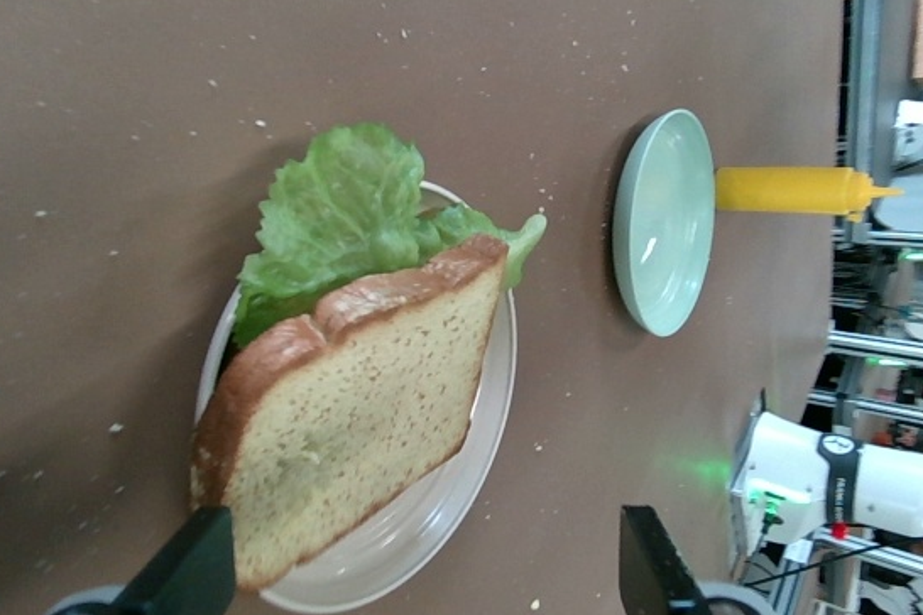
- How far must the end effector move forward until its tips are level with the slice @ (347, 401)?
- 6.6 centimetres
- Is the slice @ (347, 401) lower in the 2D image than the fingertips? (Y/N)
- N
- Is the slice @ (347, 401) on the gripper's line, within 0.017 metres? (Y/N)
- N
